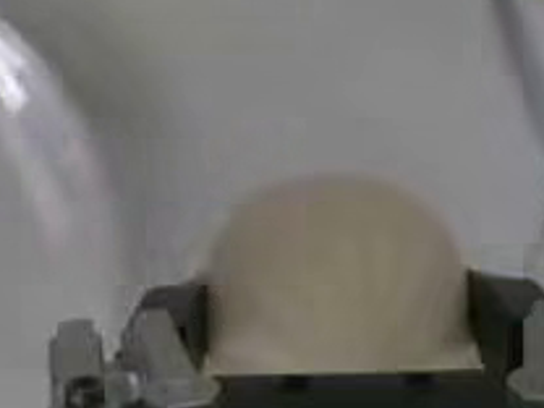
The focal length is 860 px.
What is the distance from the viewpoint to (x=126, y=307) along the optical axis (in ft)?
1.375

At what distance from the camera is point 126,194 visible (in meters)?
0.420

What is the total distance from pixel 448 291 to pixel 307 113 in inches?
9.07

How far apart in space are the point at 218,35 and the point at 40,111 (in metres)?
0.097

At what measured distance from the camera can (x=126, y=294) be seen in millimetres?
418

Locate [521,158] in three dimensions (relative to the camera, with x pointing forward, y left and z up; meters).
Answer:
(0.495, -0.146, 0.027)

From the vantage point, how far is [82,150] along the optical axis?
388 mm

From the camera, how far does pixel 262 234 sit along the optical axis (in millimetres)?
232

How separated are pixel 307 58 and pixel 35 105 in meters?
0.141

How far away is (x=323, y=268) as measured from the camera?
8.96 inches

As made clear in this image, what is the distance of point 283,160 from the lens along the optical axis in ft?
1.463

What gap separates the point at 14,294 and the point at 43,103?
8.9 centimetres

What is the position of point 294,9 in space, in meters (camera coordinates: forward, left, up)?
(0.439, -0.012, 0.101)

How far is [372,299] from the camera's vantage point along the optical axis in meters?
0.225

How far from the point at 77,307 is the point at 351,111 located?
0.557 ft

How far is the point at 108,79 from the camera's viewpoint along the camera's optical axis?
16.22 inches

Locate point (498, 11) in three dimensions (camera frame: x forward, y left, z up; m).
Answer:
(0.480, -0.130, 0.110)

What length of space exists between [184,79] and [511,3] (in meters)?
0.198

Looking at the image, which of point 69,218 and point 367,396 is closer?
point 367,396
